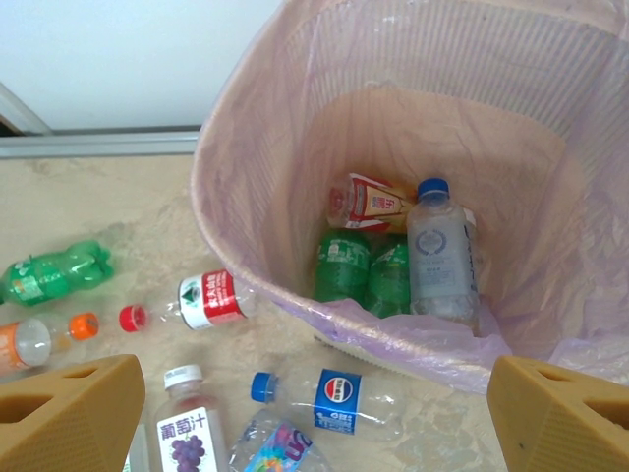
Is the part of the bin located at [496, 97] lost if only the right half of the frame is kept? no
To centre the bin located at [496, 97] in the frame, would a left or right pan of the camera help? right
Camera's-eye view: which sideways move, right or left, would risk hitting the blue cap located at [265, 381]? left
